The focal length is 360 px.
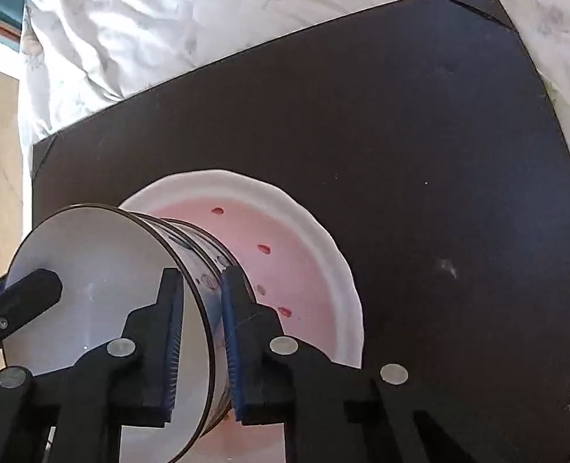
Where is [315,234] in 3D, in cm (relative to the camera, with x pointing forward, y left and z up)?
(18.8, -1.6, -0.2)

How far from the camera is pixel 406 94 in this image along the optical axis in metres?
0.224

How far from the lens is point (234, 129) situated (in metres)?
0.261

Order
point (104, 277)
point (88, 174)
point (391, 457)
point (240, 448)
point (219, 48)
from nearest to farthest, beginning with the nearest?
1. point (391, 457)
2. point (104, 277)
3. point (240, 448)
4. point (219, 48)
5. point (88, 174)

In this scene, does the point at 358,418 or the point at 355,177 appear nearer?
the point at 358,418

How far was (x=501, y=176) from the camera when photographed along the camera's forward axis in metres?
0.200

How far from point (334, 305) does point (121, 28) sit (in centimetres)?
34.5

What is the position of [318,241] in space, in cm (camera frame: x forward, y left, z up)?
(18.9, -1.8, -0.5)

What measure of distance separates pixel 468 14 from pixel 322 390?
0.269 meters

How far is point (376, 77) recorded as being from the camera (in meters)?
0.231

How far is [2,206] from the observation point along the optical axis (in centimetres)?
107.5

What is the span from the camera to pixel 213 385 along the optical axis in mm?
113

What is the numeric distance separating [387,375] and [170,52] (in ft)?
1.034

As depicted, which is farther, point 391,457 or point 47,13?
point 47,13

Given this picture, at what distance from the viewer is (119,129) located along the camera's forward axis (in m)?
0.295

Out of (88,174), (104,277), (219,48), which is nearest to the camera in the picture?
(104,277)

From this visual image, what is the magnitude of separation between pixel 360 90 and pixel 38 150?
34.7 centimetres

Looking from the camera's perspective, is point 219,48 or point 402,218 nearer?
point 402,218

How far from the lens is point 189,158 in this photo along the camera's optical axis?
26.9 centimetres

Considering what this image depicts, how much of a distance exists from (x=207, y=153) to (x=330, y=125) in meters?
0.096

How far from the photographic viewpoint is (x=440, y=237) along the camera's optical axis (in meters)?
0.210

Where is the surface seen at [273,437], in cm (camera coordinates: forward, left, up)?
(19.5, 0.0, -12.6)

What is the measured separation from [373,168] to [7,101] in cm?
163.6
